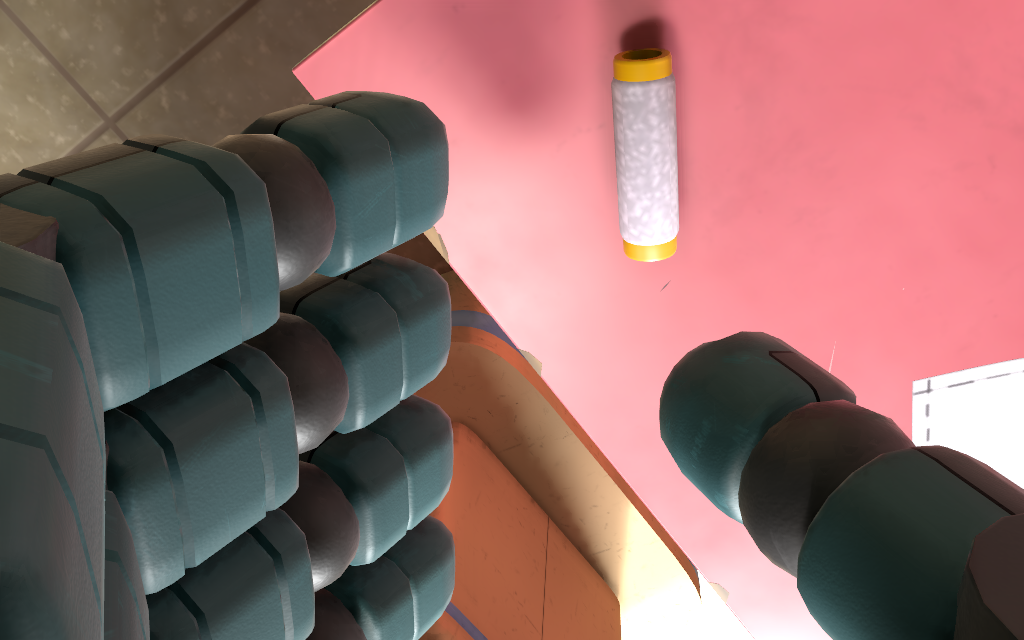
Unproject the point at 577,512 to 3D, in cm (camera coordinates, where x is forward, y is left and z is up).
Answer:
(102.9, -7.2, -21.1)

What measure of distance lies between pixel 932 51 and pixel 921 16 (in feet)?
0.034

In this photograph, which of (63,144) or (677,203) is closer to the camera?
(677,203)

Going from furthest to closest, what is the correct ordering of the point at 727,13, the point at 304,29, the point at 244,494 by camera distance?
the point at 304,29 → the point at 727,13 → the point at 244,494

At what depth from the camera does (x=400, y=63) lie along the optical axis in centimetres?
26.8

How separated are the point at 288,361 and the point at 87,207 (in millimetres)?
42

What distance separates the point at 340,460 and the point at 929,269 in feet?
0.674

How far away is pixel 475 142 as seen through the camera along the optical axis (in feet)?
0.911

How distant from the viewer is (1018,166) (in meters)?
0.269

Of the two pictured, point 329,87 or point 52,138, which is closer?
point 329,87

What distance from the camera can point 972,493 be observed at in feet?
0.405

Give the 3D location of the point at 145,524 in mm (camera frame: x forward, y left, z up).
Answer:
(115, 45, -25)

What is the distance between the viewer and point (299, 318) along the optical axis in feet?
0.474

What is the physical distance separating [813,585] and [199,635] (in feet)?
0.280

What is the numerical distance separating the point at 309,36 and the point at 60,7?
27.0 centimetres

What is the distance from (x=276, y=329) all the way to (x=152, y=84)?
3.299ft

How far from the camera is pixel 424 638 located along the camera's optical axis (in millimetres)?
752

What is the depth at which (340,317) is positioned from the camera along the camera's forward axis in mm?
144

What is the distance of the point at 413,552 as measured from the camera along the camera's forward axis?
181 mm

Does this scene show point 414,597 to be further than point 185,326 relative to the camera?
Yes

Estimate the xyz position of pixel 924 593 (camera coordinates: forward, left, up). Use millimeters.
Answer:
(116, -51, -34)

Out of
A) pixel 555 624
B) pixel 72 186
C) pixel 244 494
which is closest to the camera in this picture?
pixel 72 186

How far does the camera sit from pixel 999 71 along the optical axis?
0.257 metres
